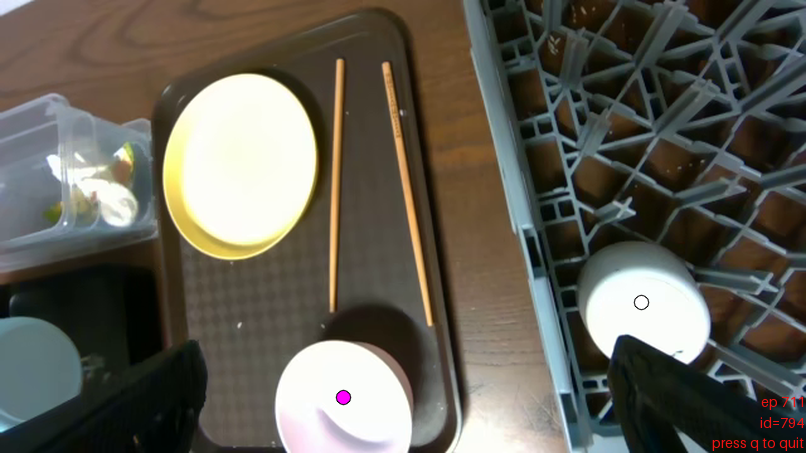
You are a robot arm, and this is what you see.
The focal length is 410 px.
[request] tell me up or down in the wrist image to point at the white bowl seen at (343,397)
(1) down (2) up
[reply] (1) down
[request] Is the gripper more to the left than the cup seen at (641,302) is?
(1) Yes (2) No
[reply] (1) Yes
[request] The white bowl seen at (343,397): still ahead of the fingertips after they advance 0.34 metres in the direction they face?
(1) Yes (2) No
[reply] (2) No
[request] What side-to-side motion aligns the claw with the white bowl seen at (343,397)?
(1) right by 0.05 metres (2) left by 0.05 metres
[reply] (2) left by 0.05 metres
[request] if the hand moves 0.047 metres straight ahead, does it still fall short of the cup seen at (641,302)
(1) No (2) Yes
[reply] (2) Yes
